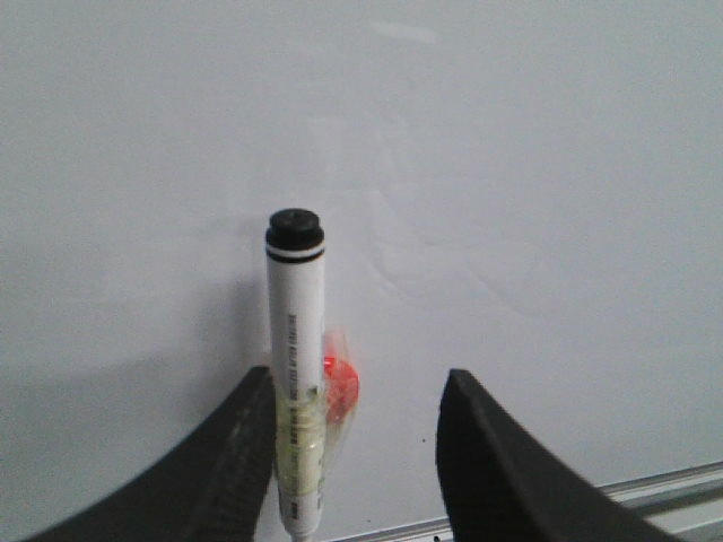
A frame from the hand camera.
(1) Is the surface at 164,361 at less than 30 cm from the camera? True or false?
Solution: true
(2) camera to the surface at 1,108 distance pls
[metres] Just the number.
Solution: 0.125
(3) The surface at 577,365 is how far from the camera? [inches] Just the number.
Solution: 9.3
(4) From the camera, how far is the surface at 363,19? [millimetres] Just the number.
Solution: 141
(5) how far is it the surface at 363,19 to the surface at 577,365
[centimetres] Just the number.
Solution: 17.0
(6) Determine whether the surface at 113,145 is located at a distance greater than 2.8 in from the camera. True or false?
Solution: true
